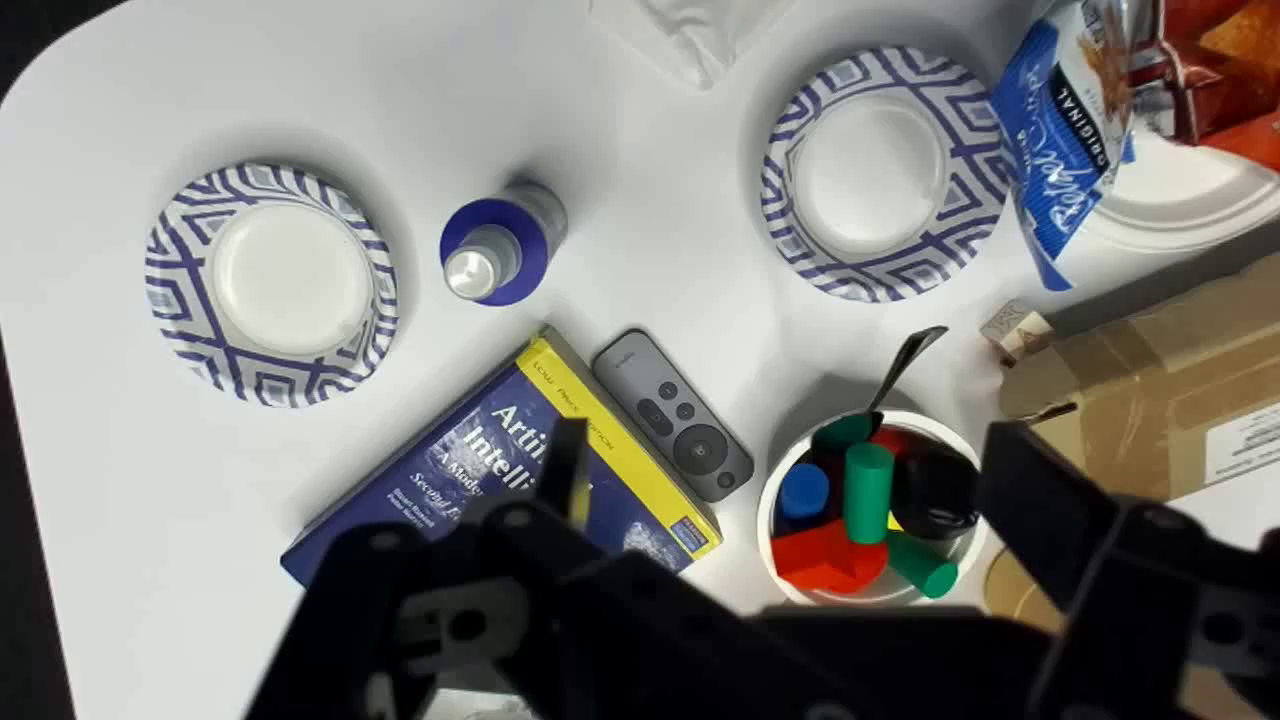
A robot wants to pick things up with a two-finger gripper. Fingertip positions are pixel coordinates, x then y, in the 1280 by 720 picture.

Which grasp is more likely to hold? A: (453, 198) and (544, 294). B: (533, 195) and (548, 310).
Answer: A

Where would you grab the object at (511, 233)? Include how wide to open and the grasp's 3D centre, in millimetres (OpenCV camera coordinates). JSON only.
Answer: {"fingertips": [[448, 213], [526, 302]], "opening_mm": 49, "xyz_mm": [-68, -45, 315]}

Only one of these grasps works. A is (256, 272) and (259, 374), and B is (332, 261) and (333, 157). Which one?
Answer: B

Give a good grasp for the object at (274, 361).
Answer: [[302, 304], [315, 416]]

